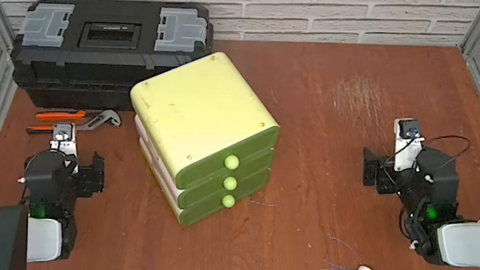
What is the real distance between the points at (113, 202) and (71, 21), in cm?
39.3
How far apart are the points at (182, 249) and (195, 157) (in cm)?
24.1
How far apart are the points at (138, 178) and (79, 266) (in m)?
0.205
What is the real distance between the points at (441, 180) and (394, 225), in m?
0.253
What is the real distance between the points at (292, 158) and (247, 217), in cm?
17.4
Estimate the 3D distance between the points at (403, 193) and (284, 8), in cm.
54.0
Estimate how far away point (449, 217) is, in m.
0.746
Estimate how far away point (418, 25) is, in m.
1.226
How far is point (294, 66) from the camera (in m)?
1.185
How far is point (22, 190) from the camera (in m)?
0.742
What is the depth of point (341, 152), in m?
1.041
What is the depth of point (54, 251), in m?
0.674
